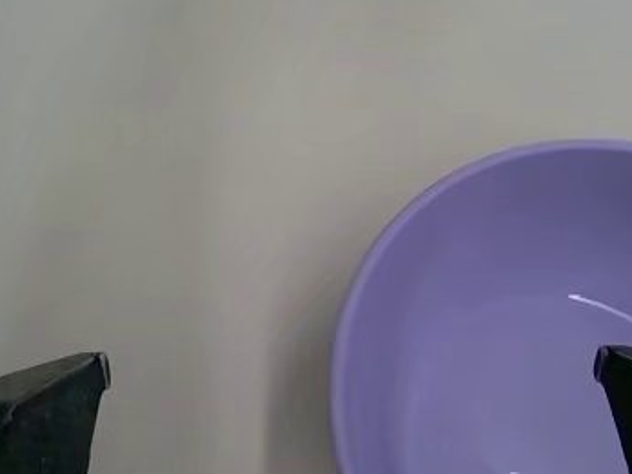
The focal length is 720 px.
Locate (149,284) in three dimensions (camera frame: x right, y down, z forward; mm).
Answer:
(-49, 14, 214)

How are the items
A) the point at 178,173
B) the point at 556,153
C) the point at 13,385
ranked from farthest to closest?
the point at 178,173
the point at 556,153
the point at 13,385

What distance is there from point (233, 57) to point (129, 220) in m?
0.07

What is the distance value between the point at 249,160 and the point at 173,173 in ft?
0.08

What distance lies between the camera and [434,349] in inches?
7.61

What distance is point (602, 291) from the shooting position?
0.663 ft

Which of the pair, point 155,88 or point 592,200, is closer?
point 592,200

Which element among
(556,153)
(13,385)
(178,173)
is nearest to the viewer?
(13,385)

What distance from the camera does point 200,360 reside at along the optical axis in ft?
0.67

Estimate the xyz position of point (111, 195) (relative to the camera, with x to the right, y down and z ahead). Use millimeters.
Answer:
(-64, -13, 229)

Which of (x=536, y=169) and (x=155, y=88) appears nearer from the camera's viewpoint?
(x=536, y=169)

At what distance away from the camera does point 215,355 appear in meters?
0.20

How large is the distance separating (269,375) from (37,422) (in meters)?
0.13

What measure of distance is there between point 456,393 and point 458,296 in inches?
1.03

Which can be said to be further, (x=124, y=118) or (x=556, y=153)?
(x=124, y=118)

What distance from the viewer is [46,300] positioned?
0.21m

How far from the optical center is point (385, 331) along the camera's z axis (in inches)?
6.94

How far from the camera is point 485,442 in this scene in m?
0.19

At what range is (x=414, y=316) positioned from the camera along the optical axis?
18.7 cm

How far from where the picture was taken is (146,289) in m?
0.21

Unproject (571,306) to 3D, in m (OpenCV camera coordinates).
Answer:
(0.073, 0.020, 0.202)

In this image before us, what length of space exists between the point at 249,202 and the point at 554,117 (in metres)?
0.12

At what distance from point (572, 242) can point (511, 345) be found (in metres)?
0.03
